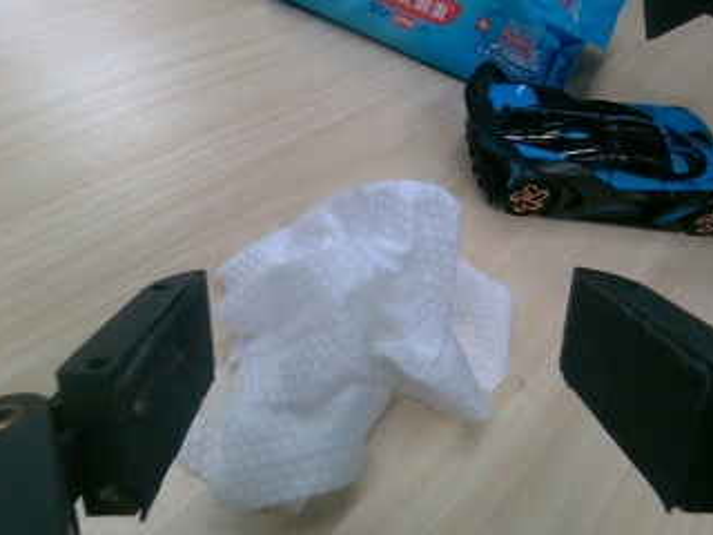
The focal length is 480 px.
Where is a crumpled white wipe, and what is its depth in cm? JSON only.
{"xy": [359, 335], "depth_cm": 12.9}
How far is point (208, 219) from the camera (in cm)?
19.0
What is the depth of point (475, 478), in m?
0.147
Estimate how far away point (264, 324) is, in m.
0.150
